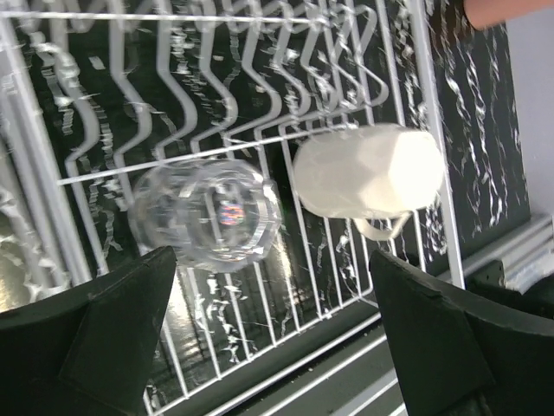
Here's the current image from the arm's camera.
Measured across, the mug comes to 12.6 cm.
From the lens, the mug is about 25.0 cm away.
